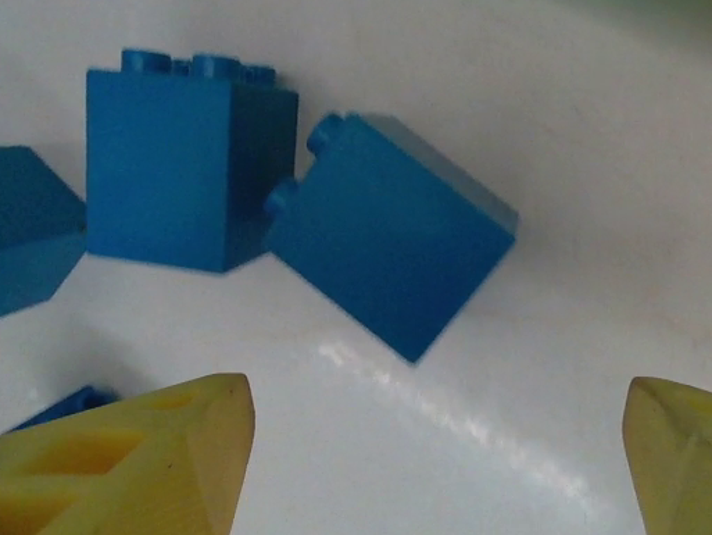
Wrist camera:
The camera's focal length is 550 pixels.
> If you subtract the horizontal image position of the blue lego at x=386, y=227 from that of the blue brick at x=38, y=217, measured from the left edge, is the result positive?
no
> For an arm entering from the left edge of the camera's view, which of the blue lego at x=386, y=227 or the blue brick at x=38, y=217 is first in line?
the blue brick
